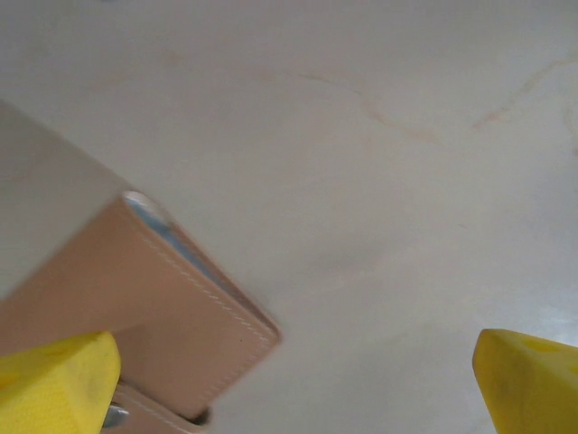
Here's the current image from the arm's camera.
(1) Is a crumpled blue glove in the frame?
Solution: no
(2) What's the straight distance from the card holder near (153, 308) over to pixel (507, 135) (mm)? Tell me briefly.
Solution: ~137 mm
